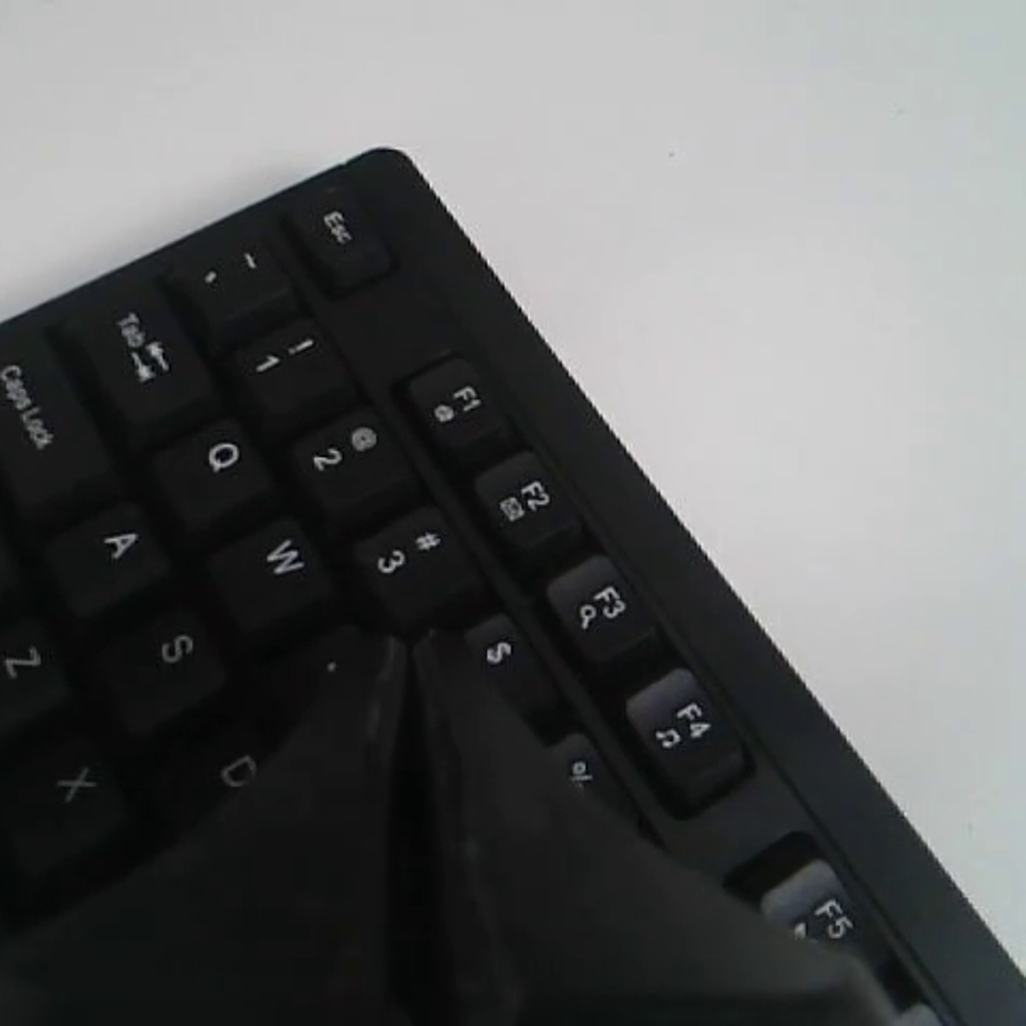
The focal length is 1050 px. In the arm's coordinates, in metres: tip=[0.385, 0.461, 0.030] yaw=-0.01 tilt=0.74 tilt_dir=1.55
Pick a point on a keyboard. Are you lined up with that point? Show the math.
Keyboard: pixel (26, 582)
Where the gripper would land if it went straight down: (400, 785)
Offset right in the picture ≈ -0.053 m
Offset up in the picture ≈ 0.027 m
Picture right, in the arm's axes = (cos(yaw), sin(yaw)) = (cos(-0.01), sin(-0.01)) = (1.000, -0.010)
Picture up, in the arm's axes = (-sin(yaw), cos(yaw)) = (0.010, 1.000)
Move = offset right · picture right + offset up · picture up = -0.053 · (1.000, -0.010) + 0.027 · (0.010, 1.000) = (-0.053, 0.028) m
Goal = tip + move = (0.385, 0.461) + (-0.053, 0.028) = (0.332, 0.489) m
Length of the move = √((-0.053)² + 0.028²) = 0.060 m
Lined up (within 0.02 m)? 0.060 ≥ 0.02, so no
